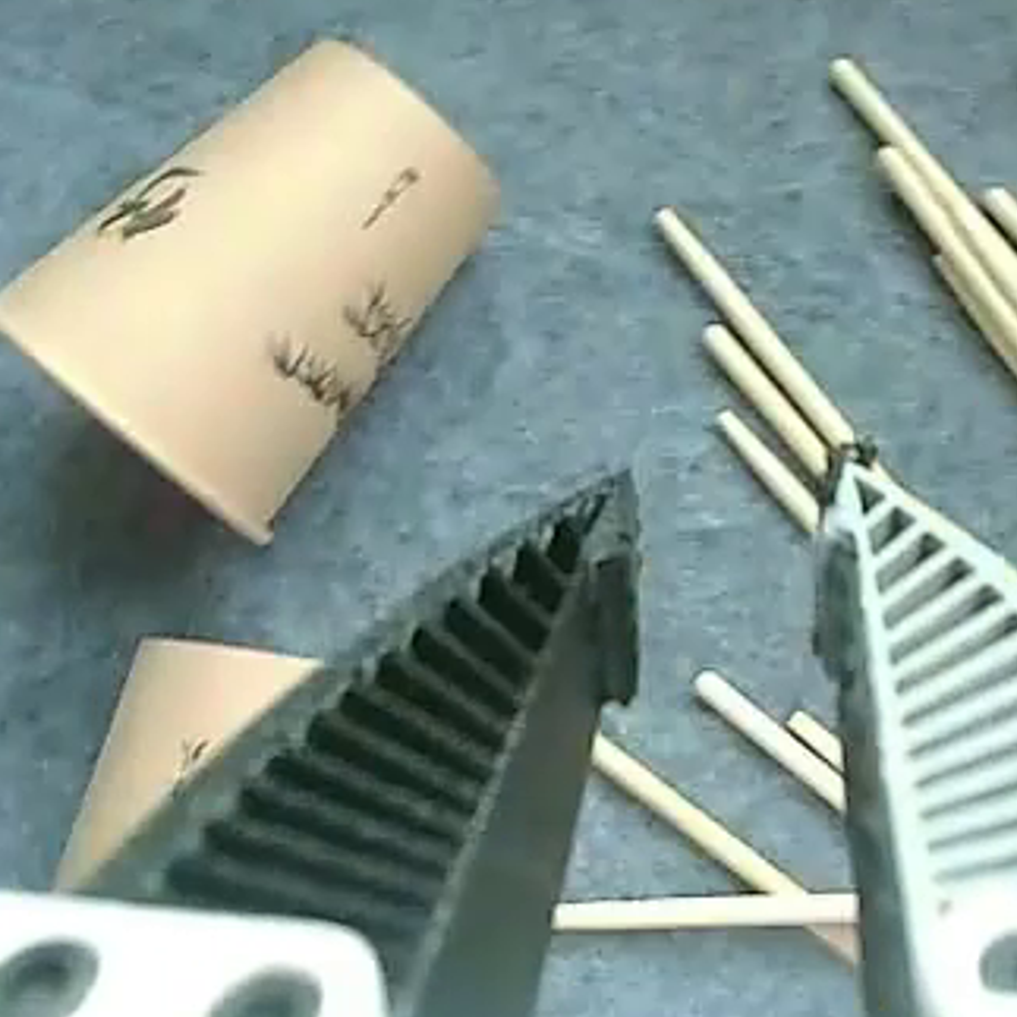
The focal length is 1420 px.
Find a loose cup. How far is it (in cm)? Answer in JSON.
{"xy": [250, 278], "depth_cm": 26.3}
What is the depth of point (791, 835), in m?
0.298
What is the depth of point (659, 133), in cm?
33.6
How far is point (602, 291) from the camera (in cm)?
32.7
